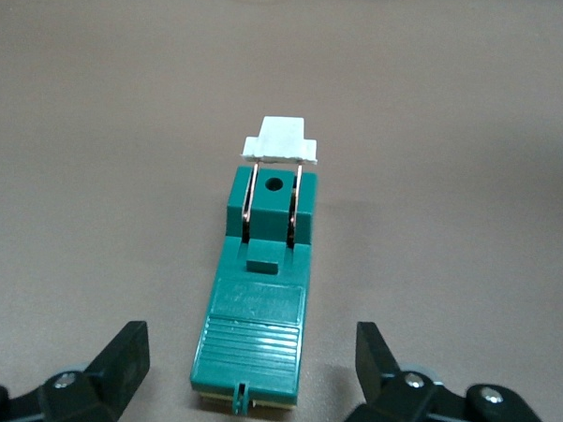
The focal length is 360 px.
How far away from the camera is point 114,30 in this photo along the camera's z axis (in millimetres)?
367

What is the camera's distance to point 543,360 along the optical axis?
0.172 metres

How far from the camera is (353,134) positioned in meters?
0.270

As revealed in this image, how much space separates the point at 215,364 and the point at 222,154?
0.152 m

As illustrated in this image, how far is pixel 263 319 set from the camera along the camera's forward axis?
0.155 metres

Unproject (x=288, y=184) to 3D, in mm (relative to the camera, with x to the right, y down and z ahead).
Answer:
(3, -13, 176)

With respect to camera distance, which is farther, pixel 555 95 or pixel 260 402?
pixel 555 95

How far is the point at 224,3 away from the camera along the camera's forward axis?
40.4cm

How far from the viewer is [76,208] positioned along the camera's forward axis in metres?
0.228

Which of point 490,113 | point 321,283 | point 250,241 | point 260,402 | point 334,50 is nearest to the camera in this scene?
point 260,402

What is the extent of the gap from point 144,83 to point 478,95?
0.282 meters

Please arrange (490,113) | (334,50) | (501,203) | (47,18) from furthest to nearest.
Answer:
(47,18)
(334,50)
(490,113)
(501,203)

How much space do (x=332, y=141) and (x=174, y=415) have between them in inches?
7.71

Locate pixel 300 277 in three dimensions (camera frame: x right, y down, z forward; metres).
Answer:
(0.009, 0.030, 0.166)

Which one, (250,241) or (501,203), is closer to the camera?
(250,241)

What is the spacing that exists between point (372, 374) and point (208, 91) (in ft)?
0.838

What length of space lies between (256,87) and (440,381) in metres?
0.249

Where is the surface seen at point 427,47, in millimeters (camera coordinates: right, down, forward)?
(141, -158, 347)

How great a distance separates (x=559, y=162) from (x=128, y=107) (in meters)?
0.324

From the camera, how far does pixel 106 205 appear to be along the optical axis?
0.230 m

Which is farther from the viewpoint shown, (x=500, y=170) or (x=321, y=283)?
(x=500, y=170)

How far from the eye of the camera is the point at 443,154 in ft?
0.843

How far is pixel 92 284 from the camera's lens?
196mm
